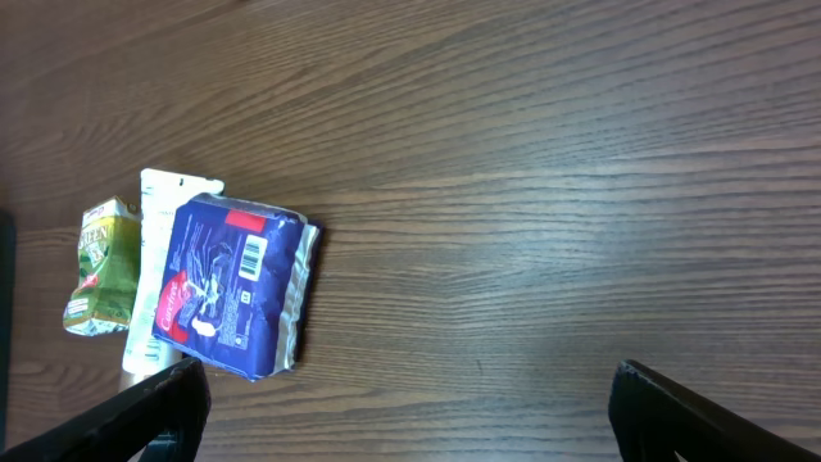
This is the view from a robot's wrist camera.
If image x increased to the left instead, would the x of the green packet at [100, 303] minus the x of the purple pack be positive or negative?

positive

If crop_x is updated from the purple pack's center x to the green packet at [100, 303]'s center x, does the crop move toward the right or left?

left

